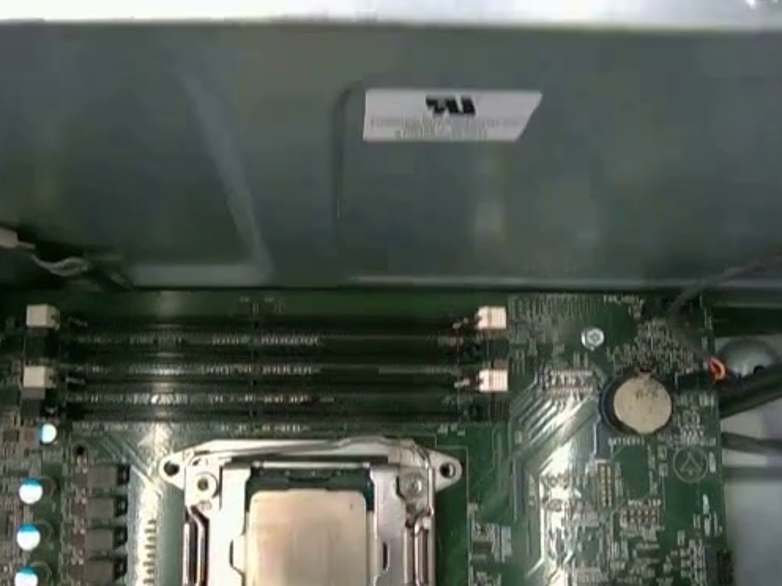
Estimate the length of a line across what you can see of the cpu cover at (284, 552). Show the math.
Real size ≈ 8.3 cm
Endpoints: (184, 554), (435, 551)
Apparent size = √((435 − 184)² + (554 − 551)²) = 251 px
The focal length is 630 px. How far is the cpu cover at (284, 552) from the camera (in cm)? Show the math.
Distance = focal length × real size / apparent size = 630 × 8.3 / 251 = 20.8 cm
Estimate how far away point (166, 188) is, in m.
0.15
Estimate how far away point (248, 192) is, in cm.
14.8
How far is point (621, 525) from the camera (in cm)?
21.3
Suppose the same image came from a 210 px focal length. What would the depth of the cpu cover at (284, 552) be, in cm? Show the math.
Distance = focal length × real size / apparent size = 210 × 8.3 / 251 = 6.9 cm
